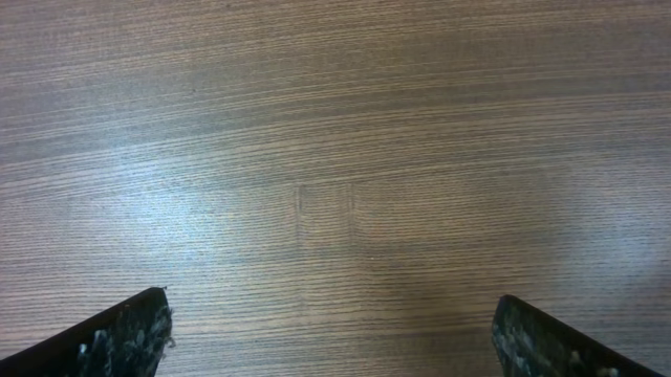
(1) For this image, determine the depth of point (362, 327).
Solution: 22.4 cm.
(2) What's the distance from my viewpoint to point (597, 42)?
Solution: 24.2 cm.
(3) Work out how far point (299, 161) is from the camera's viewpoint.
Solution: 23.8 cm.
